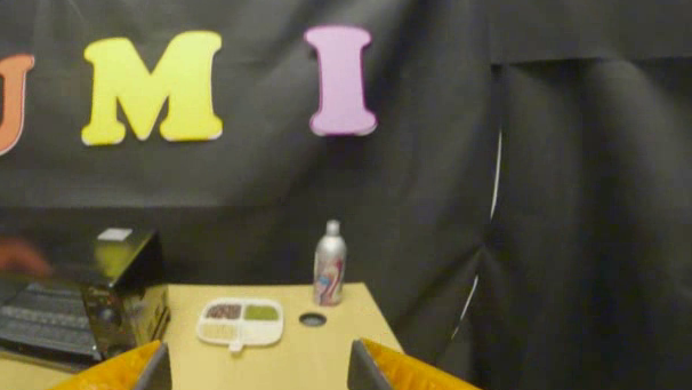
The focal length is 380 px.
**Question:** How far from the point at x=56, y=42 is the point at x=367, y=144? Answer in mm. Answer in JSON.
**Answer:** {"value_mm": 826}

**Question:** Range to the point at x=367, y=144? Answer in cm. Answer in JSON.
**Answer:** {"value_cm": 88.1}

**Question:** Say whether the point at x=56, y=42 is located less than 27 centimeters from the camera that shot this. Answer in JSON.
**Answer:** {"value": false}

